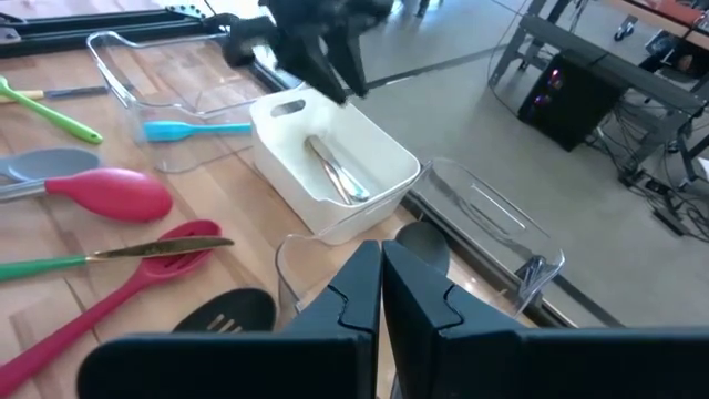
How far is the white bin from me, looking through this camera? approx. 41.7 cm
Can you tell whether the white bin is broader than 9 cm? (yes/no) yes
